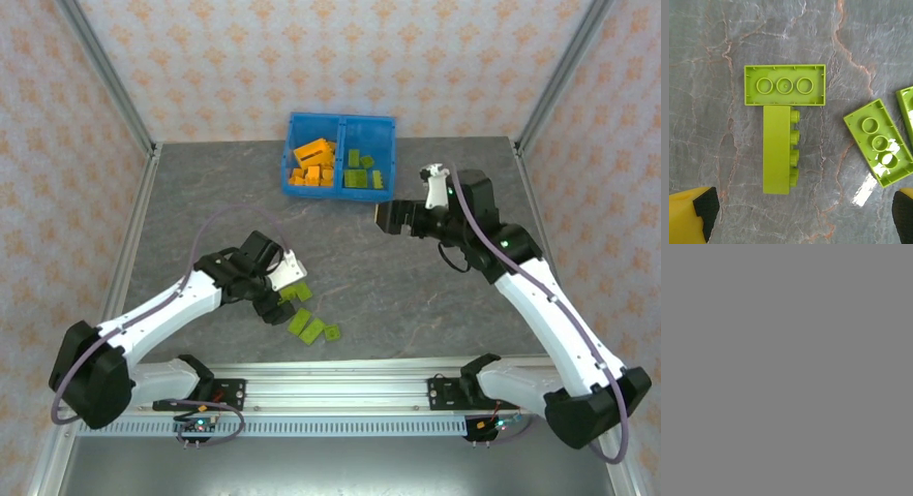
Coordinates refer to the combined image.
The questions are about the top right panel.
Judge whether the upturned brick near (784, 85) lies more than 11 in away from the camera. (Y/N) N
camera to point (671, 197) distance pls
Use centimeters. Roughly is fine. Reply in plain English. The range from the camera to point (671, 197) is 8 cm.
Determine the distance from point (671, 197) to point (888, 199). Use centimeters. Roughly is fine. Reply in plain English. A straight line from point (671, 197) to point (888, 199) would be 16 cm long.
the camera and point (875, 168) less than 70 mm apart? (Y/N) N
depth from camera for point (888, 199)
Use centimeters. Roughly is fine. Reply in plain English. In camera coordinates, point (888, 199) has a depth of 17 cm.
